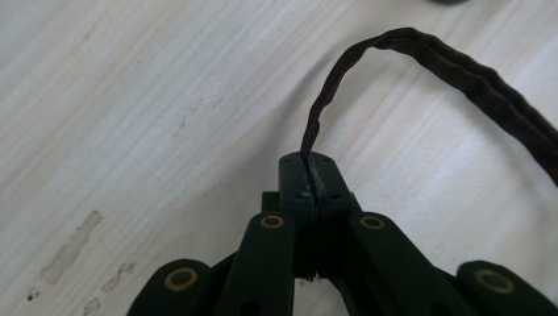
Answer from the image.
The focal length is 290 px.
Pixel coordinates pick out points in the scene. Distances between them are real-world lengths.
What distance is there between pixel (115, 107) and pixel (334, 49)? I get 0.098 m.
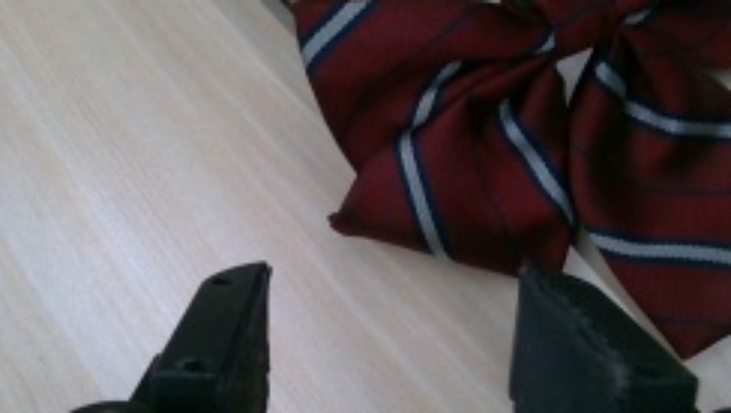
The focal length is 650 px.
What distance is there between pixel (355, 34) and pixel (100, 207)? I get 0.112 m.
